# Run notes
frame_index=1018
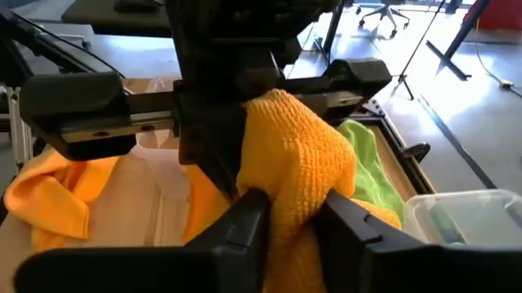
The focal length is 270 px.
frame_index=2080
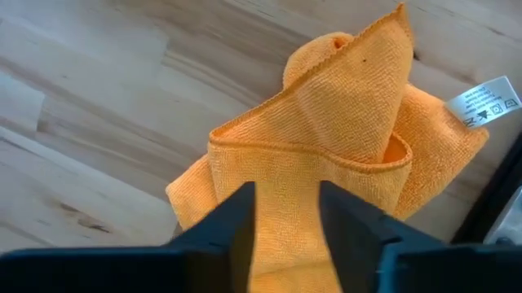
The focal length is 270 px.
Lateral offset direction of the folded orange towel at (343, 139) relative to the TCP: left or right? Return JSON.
{"estimate": "right"}

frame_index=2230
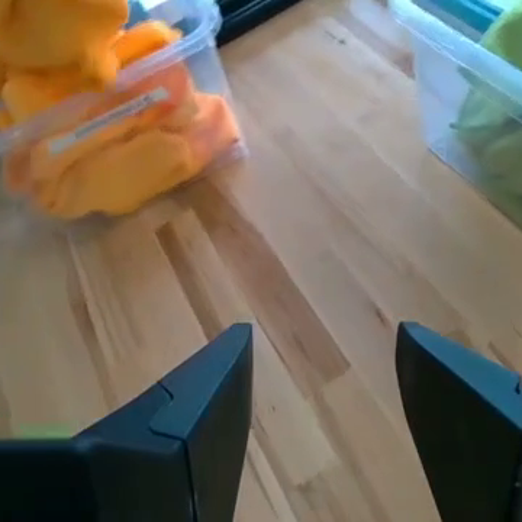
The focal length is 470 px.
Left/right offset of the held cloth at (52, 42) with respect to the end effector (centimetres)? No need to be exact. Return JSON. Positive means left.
{"left_cm": 20}

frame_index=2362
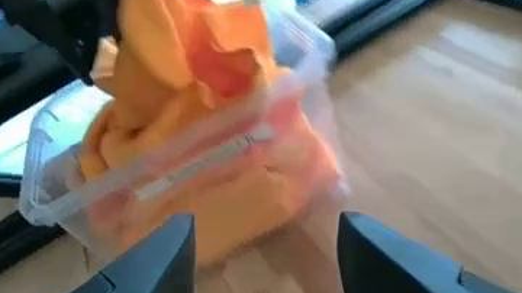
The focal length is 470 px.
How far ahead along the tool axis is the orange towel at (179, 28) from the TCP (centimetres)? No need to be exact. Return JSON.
{"estimate_cm": 26}

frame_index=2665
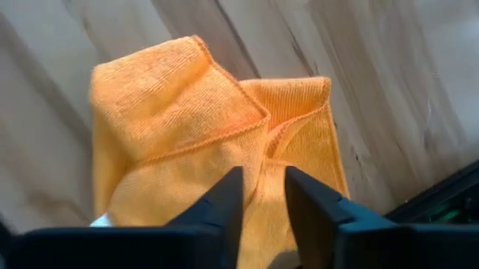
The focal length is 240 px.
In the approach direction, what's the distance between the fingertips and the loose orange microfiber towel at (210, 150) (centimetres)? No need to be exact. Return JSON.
{"estimate_cm": 5}

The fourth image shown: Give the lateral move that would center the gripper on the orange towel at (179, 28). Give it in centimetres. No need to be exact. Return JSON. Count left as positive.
{"left_cm": 5}

